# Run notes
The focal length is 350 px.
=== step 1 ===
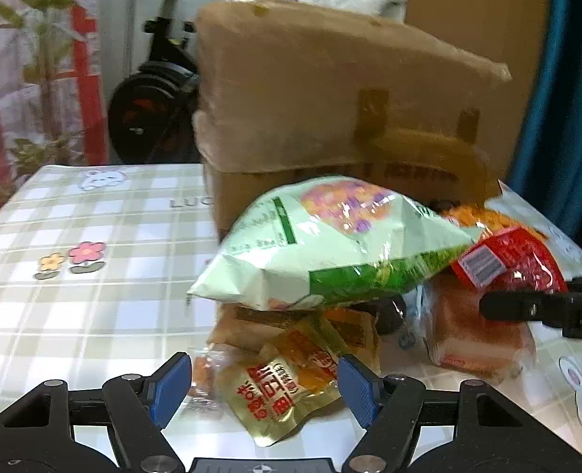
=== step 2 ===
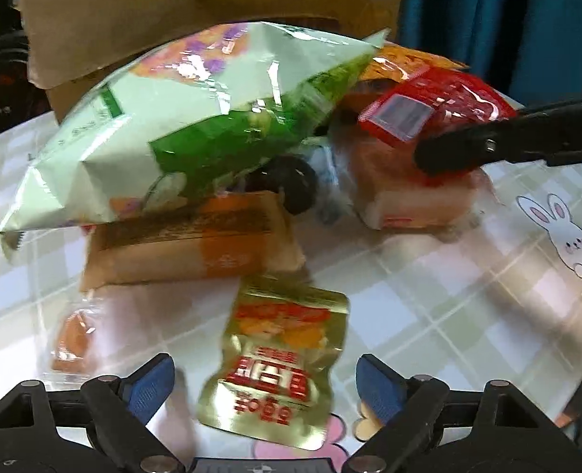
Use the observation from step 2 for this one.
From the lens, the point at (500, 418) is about 2.9 inches away.
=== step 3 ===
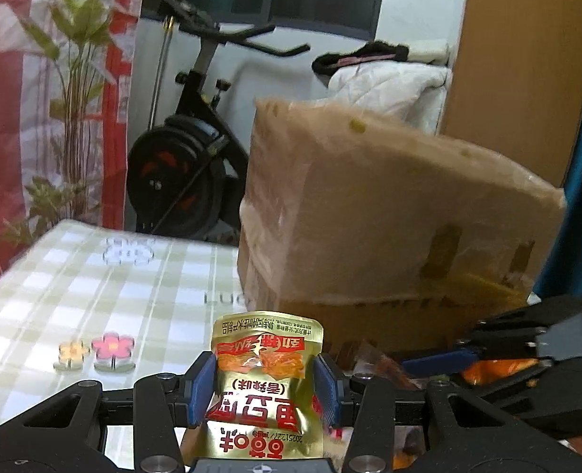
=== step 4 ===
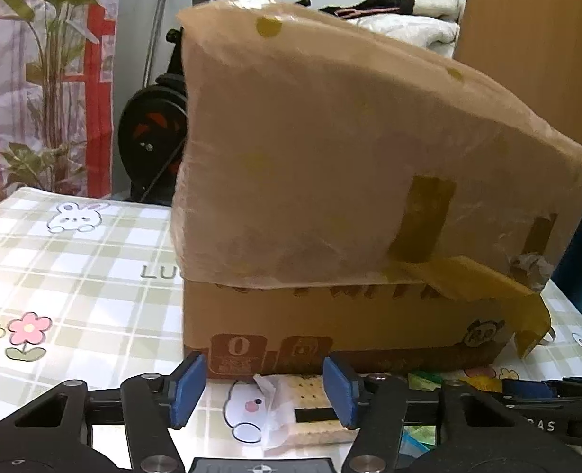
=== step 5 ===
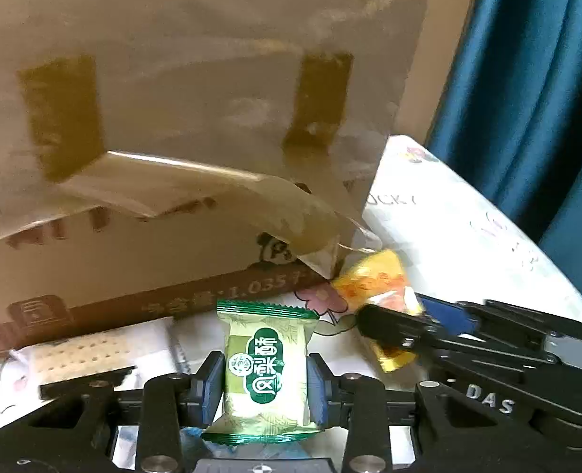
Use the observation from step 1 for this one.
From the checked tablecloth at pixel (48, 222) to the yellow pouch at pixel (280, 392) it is 14.1 inches.
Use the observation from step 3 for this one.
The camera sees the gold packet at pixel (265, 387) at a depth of 5.4 inches.
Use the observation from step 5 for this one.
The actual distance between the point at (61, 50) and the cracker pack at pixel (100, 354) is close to 6.2 inches.
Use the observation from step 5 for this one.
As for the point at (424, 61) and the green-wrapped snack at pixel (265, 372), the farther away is the point at (424, 61).
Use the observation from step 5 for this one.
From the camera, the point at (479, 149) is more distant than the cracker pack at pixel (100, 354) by 15.1 inches.
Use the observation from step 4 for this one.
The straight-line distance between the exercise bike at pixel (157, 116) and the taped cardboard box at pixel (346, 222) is 46.7 inches.
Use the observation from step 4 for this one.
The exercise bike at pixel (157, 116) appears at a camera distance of 45.9 inches.
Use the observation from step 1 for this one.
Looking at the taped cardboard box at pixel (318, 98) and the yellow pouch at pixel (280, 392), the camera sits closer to the yellow pouch.
